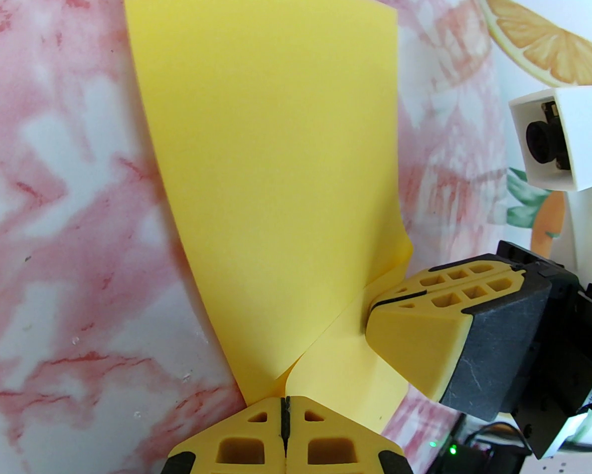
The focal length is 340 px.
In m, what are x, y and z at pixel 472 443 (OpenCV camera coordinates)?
(0.284, 0.324, 0.395)

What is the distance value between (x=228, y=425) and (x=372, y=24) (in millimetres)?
148

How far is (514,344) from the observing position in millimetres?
95

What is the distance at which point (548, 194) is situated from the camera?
464mm

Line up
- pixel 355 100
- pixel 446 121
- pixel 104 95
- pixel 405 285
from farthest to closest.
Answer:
1. pixel 446 121
2. pixel 405 285
3. pixel 355 100
4. pixel 104 95

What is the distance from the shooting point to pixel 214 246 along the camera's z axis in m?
0.07

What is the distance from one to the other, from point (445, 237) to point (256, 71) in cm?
16.4

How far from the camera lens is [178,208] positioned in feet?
0.21

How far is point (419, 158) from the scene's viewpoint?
0.15 metres

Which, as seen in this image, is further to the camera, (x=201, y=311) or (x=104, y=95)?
(x=201, y=311)

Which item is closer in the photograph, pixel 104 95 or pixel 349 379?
pixel 104 95

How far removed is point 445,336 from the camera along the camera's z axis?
97mm

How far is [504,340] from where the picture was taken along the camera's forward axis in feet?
0.31

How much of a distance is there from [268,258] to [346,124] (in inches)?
1.98

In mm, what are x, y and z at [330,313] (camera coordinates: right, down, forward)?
(11, 24, 105)

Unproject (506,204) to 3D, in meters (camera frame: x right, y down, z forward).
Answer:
(0.350, -0.056, 0.475)

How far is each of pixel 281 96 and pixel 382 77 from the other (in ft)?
0.20

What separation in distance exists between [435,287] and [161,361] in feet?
0.33

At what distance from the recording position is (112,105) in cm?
5.1

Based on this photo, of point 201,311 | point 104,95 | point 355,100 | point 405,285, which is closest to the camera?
point 104,95

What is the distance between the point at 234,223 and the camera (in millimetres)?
74

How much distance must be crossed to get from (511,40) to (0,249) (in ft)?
2.23

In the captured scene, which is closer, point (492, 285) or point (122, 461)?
point (122, 461)
